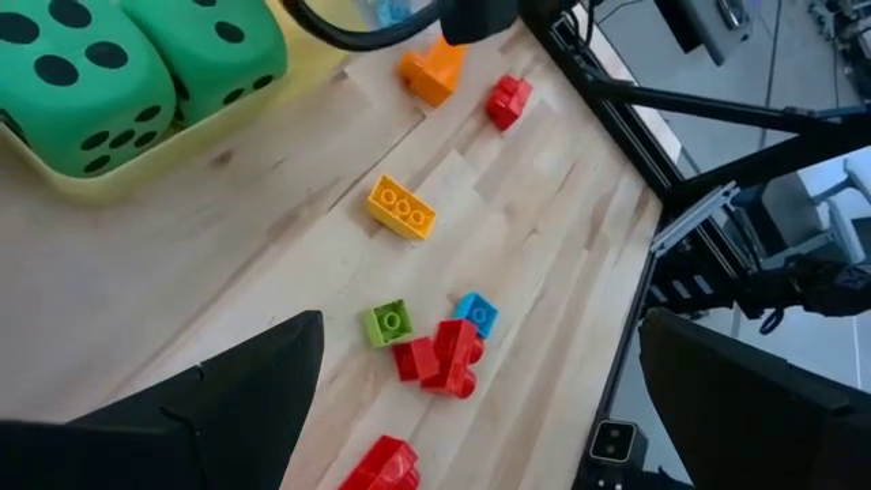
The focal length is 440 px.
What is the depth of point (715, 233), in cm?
73.5
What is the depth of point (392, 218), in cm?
38.6
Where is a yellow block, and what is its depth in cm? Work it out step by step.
Position in the image: (398, 208)
Edge pixels: (373, 190), (429, 231)
Apparent span = sqrt((429 - 373)^2 + (231 - 190)^2) = 69 px
Real span ≈ 6.2 cm
Distance from the camera = focal length * real span / apparent span = 440 * 6.2 / 69 = 39.5 cm
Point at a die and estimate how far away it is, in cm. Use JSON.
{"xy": [86, 95], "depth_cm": 22.3}
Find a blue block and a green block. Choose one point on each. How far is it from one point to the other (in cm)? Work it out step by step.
Blue block: pixel (472, 311), depth ≈ 40.7 cm
Green block: pixel (385, 319), depth ≈ 35.3 cm
Gap in the image plane ≈ 7.4 cm
Depth gap = 40.7 - 35.3 = 5.4 cm
Straight-line distance = sqrt(gap in the image plane^2 + depth gap^2) = sqrt(7.4^2 + 5.4^2) = 9.2 cm
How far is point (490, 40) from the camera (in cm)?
57.0
